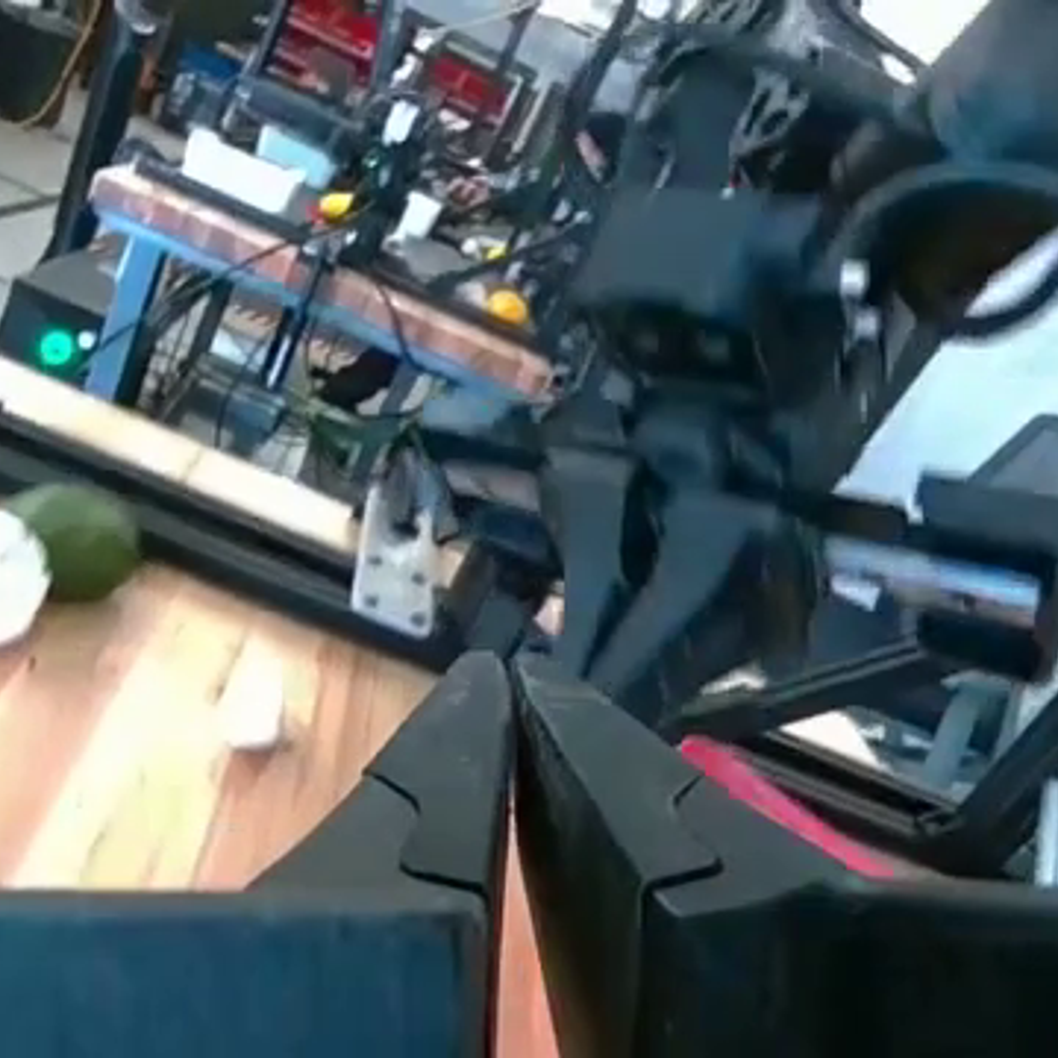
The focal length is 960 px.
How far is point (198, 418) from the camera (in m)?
2.552
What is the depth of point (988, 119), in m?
0.221
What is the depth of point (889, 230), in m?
0.246
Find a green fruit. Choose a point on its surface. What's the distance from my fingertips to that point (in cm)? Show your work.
Where the fingertips would meet: at (517, 703), depth: about 11.0 cm
Green fruit: at (74, 515), depth: about 46.5 cm
Ahead = object depth - fingertip depth = 46.5 - 11.0 = 35.5 cm
Right of the fingertips: about -18.4 cm
Down from the fingertips: about -3.0 cm
Total distance = sqrt(ahead^2 + right^2 + down^2) = sqrt(35.5^2 + (-18.4)^2 + (-3.0)^2) = 40.1 cm
